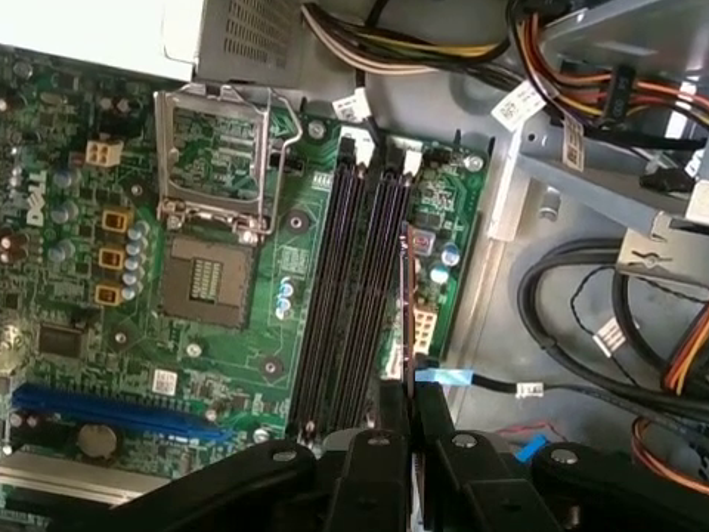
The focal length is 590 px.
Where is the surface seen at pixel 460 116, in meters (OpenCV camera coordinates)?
(0.048, -0.069, 0.263)

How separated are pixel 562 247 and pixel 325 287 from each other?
0.378 ft

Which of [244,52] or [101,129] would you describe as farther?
[101,129]

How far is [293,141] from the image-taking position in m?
0.240

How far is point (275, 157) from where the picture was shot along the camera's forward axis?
257 mm

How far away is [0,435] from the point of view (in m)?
0.307

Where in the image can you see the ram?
(409, 306)

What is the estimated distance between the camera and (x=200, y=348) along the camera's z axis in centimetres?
28.7

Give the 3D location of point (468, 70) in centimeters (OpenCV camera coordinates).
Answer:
(4.9, -8.5, 24.7)

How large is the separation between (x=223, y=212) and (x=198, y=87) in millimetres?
59

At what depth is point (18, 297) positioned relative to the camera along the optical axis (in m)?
0.286

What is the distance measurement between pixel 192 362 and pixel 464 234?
147 millimetres

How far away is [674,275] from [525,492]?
168 millimetres

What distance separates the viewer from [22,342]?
0.961ft

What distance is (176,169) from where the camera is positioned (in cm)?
26.6

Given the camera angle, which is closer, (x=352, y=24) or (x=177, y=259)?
(x=352, y=24)

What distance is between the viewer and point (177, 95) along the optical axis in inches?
9.12

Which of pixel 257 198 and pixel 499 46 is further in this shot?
pixel 257 198
